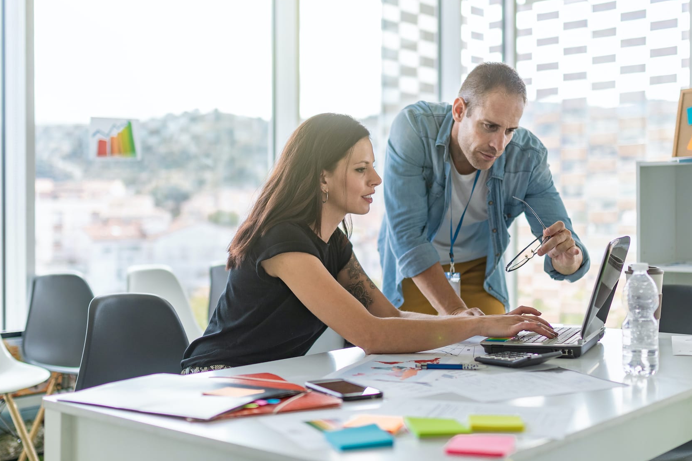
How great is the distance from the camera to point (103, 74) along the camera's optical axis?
4.06 m

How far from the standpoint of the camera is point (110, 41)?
13.4 feet

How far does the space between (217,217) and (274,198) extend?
264cm

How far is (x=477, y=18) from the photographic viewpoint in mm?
5894

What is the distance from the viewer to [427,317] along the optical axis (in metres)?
2.06

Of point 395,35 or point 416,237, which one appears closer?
point 416,237

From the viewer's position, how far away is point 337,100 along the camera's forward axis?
16.7ft

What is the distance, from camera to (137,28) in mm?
4197

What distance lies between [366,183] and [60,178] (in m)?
2.32

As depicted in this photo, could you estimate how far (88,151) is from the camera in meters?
4.01

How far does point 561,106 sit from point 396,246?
3584mm

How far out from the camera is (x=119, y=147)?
4110mm

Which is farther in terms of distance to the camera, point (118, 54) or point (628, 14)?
point (628, 14)

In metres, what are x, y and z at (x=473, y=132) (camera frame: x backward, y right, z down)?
(-2.45, 0.39, -0.30)

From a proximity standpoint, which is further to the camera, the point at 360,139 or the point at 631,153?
the point at 631,153

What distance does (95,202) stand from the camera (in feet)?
13.3

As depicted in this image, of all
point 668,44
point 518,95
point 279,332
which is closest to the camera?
point 279,332

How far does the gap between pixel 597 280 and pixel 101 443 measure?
43.1 inches

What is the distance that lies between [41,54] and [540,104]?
11.6 feet

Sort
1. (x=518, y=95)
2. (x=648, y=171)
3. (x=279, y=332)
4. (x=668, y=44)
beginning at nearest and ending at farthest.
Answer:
(x=279, y=332) → (x=518, y=95) → (x=648, y=171) → (x=668, y=44)

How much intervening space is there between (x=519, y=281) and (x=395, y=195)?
11.5 ft

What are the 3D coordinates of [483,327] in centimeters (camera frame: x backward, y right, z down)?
(-186, 32, 23)

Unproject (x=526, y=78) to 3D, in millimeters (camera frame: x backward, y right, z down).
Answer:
(-5987, 1351, -1137)
